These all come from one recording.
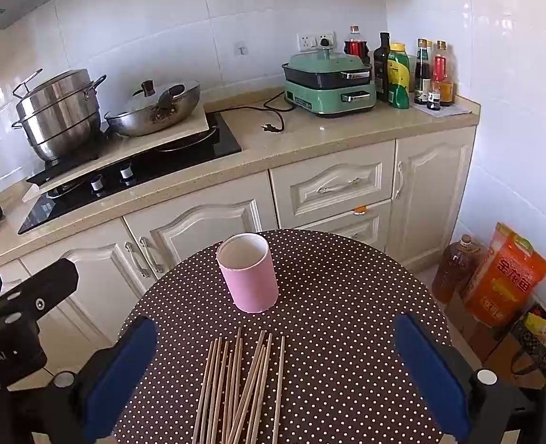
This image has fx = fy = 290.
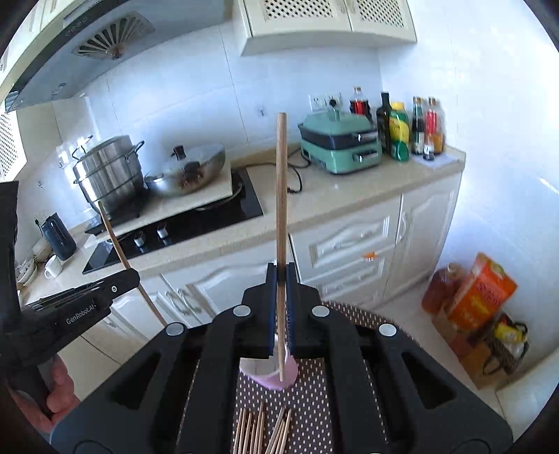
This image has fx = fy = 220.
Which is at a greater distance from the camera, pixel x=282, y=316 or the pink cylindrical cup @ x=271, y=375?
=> The pink cylindrical cup @ x=271, y=375
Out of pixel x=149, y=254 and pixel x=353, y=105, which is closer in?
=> Pixel x=149, y=254
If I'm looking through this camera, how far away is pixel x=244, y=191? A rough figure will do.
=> 78 centimetres
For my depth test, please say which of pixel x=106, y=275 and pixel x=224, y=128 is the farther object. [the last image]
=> Pixel x=224, y=128
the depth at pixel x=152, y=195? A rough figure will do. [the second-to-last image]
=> 70 centimetres
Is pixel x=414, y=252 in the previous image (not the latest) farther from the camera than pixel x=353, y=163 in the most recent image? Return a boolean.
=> True
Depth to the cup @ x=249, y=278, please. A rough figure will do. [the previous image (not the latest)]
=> 43 centimetres
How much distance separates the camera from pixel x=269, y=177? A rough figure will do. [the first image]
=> 78 centimetres
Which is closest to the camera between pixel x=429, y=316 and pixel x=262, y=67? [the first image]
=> Pixel x=429, y=316
